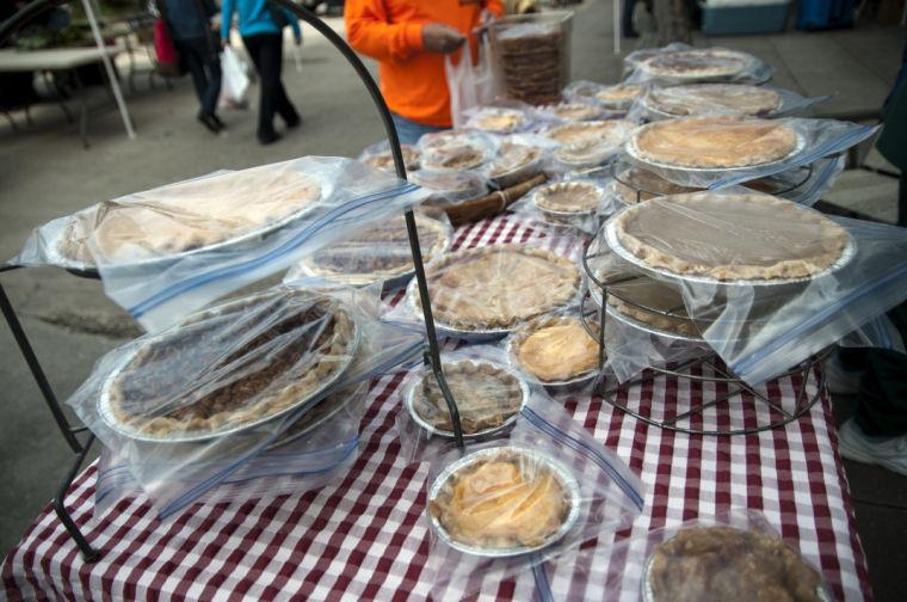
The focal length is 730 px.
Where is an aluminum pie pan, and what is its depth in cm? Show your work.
Location: (222, 432)
Edge pixels: (100, 416), (351, 363)
Span in the image = √((351 − 100)² + (416 − 363)²) = 257 px
Actual span ≈ 22.9 cm
Distance = focal length × actual span / span in the image = 730 × 22.9 / 257 = 65.0 cm
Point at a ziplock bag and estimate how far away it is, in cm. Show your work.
Location: (234, 385)
Edge pixels: (103, 442), (420, 335)
Span in the image = √((420 − 103)² + (442 − 335)²) = 335 px
Actual span ≈ 31.2 cm
Distance = focal length × actual span / span in the image = 730 × 31.2 / 335 = 68.0 cm
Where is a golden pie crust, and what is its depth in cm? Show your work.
Location: (730, 235)
Edge pixels: (614, 231), (847, 243)
Span in the image = √((847 − 614)² + (243 − 231)²) = 233 px
Actual span ≈ 22.6 cm
Distance = focal length × actual span / span in the image = 730 × 22.6 / 233 = 70.8 cm
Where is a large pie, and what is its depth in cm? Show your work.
Location: (230, 366)
Edge pixels: (104, 413), (352, 323)
Span in the image = √((352 − 104)² + (413 − 323)²) = 264 px
Actual span ≈ 24.9 cm
Distance = focal length × actual span / span in the image = 730 × 24.9 / 264 = 68.9 cm
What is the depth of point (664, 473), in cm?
66.0
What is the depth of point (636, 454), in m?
0.683
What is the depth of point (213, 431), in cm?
61.8
